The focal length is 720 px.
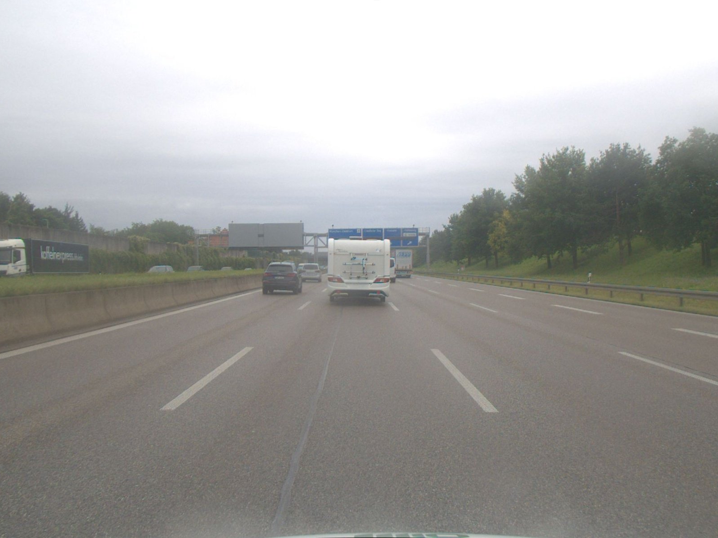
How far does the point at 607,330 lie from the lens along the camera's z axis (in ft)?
60.1

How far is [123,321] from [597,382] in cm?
1360

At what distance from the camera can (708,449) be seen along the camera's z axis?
6.22m

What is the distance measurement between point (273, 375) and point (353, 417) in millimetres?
3015

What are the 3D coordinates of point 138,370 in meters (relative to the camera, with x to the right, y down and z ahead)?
(-3.21, 1.42, 10.61)

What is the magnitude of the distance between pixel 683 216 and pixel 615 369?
144ft

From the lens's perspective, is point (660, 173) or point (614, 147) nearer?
point (660, 173)

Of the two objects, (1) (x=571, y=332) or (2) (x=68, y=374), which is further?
(1) (x=571, y=332)

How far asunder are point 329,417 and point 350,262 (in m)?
19.8

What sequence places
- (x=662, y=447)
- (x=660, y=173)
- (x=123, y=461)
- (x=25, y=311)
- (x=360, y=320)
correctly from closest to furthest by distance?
(x=123, y=461), (x=662, y=447), (x=25, y=311), (x=360, y=320), (x=660, y=173)

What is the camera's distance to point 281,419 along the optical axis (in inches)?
289

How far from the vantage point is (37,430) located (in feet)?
22.0

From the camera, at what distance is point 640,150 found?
236 ft

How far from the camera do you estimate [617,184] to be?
6841cm

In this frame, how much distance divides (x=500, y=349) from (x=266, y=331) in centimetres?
589

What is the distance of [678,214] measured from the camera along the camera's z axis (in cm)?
4961

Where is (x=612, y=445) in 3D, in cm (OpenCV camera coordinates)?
(223, 148, 633)

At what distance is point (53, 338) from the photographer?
1484 cm

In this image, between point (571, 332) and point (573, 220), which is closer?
point (571, 332)

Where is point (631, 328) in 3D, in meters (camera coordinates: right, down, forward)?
(7.22, 1.50, 19.05)

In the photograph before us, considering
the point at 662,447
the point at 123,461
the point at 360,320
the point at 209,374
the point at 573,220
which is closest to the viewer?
the point at 123,461

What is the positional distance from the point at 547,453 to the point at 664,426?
1797mm

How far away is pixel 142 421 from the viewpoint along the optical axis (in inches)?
283
